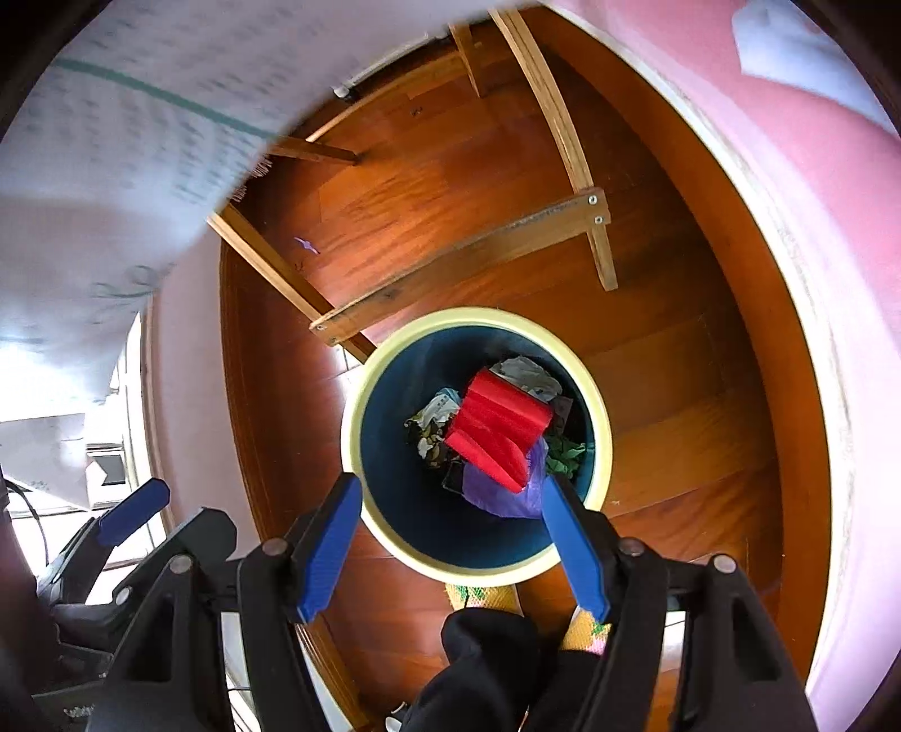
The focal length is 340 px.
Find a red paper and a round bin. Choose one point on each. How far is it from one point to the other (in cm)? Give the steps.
Red paper: at (499, 423), depth ~ 34.3 cm
Round bin: at (449, 540), depth ~ 32.4 cm
Gap across the image ~ 12.9 cm
Depth gap = 34.3 - 32.4 = 1.9 cm
Straight-line distance = sqrt(gap across the image**2 + depth gap**2) = sqrt(12.9**2 + 1.9**2) = 13.0 cm
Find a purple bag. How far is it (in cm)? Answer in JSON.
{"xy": [483, 491], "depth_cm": 34.4}
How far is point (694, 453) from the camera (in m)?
0.399
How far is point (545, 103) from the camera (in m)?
0.247
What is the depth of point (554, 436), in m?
0.374
